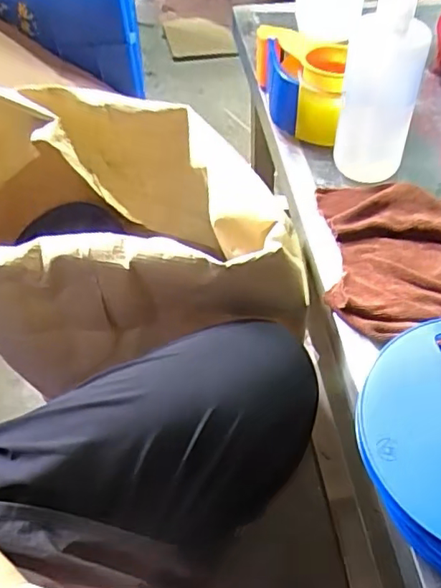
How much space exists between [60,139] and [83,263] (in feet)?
0.431

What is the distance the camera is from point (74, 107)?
1.978ft

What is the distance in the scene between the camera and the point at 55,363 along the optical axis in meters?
0.581

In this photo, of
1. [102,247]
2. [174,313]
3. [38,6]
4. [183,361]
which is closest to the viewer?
[183,361]

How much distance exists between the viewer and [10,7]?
1331 millimetres

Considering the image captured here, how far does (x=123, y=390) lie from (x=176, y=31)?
1.642 m

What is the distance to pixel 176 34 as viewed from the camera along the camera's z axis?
1.836m

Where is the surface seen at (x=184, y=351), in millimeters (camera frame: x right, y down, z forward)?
(-28, 47, 439)

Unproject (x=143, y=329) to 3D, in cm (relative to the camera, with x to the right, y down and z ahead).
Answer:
(-7.4, 3.6, 54.8)

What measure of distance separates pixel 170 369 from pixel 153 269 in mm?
90

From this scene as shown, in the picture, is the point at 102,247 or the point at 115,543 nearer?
the point at 115,543

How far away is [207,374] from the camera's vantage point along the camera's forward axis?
0.415m

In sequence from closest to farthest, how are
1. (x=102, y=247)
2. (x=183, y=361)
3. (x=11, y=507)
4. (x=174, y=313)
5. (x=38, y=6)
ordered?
(x=11, y=507)
(x=183, y=361)
(x=102, y=247)
(x=174, y=313)
(x=38, y=6)

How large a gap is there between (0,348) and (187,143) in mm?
286

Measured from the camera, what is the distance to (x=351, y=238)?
1.688 feet

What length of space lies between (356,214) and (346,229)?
1.8cm

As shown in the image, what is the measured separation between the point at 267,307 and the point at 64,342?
213mm

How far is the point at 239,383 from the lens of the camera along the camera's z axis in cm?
41.2

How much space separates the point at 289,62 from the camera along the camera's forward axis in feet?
2.110

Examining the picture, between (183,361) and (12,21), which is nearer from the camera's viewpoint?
(183,361)

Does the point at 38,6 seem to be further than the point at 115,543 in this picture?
Yes

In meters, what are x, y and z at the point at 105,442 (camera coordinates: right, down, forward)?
(-0.083, 0.107, 0.391)

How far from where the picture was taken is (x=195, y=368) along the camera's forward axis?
1.381 feet
